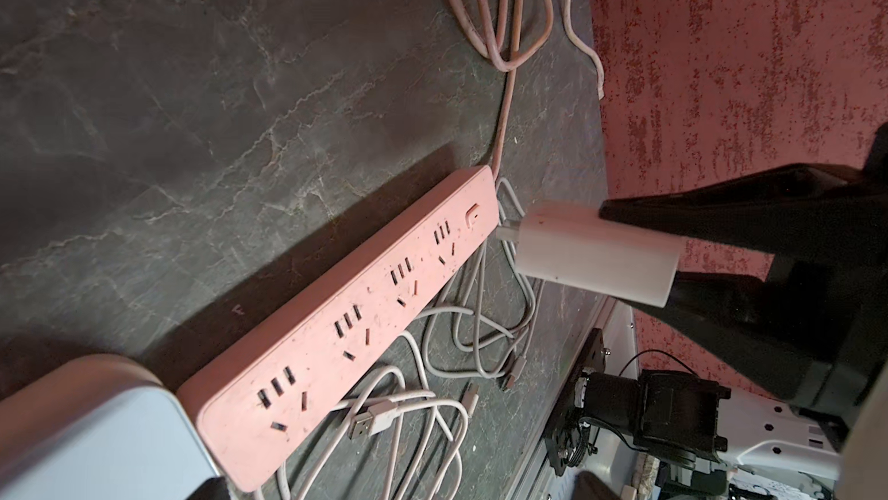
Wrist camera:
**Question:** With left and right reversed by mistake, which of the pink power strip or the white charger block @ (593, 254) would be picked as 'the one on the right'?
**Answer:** the pink power strip

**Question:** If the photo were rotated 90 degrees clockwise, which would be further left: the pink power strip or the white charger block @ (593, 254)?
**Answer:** the pink power strip

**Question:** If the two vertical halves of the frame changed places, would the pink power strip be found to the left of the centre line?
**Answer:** no

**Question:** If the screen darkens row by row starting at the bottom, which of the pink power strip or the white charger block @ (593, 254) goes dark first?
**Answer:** the pink power strip

